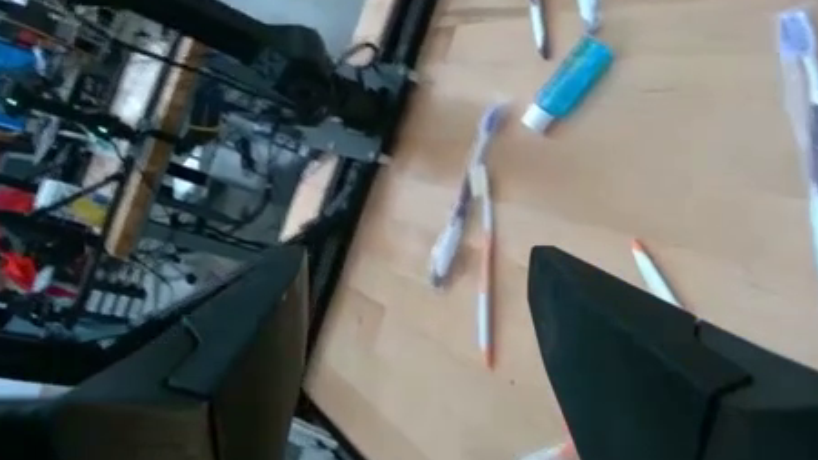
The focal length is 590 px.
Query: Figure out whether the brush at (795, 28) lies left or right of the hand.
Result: Right
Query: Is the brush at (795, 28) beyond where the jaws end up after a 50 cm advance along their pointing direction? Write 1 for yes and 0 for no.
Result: 0
